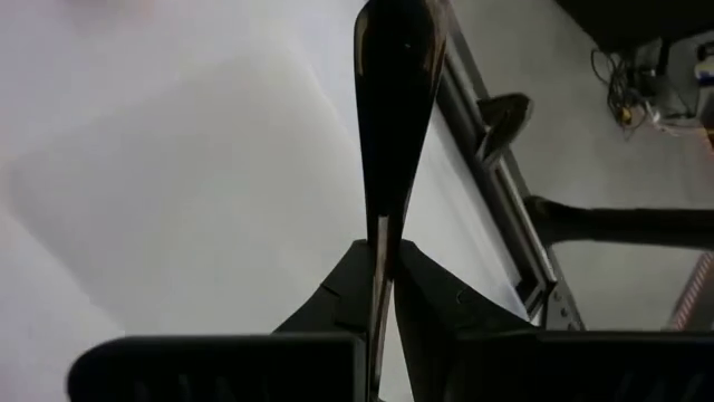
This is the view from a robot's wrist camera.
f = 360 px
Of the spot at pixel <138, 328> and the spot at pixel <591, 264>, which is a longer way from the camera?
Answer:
the spot at pixel <591, 264>
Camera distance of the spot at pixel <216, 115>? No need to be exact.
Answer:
20cm
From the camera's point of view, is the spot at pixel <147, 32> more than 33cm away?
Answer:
no
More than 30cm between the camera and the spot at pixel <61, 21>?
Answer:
no
